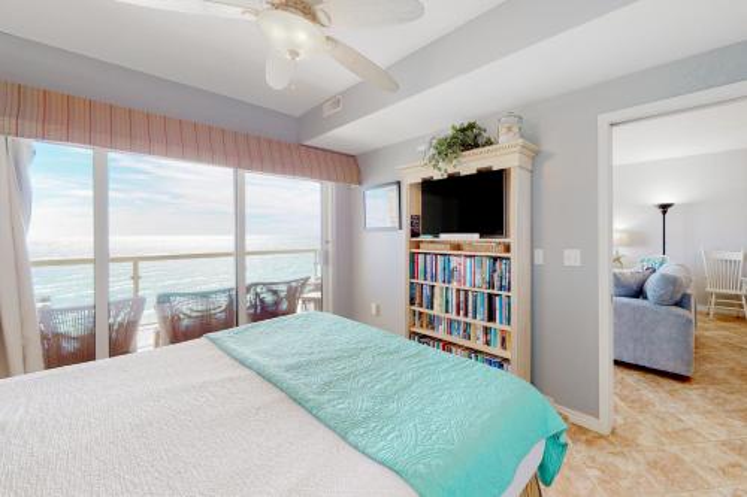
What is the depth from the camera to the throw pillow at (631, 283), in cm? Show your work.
Edges: (612, 274), (650, 274)
Real span across the view ≈ 36.6 cm
Apparent span = 650 - 612 = 38 px
Focal length ≈ 320 px
Depth = focal length * real span / apparent span = 320 * 36.6 / 38 = 308.2 cm
